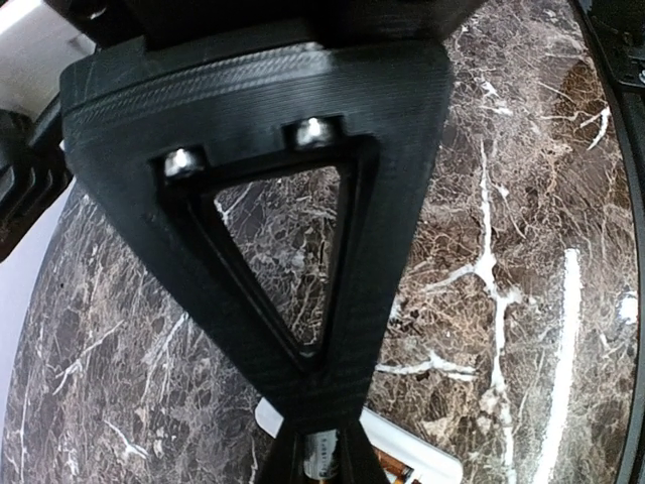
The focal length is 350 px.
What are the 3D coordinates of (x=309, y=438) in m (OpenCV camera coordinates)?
(-0.001, 0.048, 0.077)

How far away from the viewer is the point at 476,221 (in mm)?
216

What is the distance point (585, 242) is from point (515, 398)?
4.35 inches

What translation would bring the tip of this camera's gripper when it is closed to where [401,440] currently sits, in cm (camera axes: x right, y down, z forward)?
(4.7, 5.6, 7.6)

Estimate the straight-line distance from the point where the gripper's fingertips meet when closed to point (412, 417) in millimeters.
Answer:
120

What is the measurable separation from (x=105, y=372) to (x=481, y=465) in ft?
1.11

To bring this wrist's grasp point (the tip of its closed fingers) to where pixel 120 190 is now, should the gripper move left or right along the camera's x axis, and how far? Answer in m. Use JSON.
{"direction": "left", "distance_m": 0.032}

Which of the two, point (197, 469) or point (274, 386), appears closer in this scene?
point (274, 386)

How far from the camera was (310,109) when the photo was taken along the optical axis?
0.05m

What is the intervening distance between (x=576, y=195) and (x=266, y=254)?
238mm

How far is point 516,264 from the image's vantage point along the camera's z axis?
19.5 centimetres

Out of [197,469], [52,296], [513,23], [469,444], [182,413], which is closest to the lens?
[469,444]

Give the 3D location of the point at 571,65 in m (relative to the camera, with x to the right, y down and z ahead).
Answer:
(0.236, -0.163, 0.226)

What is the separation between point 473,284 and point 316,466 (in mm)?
163

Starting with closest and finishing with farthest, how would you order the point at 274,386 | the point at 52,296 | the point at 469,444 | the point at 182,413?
the point at 274,386 < the point at 469,444 < the point at 182,413 < the point at 52,296

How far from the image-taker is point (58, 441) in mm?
286

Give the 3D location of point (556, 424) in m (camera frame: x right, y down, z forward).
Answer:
(0.142, 0.105, 0.148)

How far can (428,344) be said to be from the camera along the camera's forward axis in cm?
19.9

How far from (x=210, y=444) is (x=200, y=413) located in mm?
25

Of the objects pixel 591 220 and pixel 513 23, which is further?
pixel 513 23

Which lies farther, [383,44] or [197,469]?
[197,469]

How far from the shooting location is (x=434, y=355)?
195 millimetres

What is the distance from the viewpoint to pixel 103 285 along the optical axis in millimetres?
341

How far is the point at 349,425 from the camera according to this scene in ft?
0.24

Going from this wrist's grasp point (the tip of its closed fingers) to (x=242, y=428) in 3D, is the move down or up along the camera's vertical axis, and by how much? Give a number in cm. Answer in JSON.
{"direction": "down", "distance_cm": 7.9}

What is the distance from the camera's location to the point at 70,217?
441 millimetres

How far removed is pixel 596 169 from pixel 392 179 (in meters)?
0.24
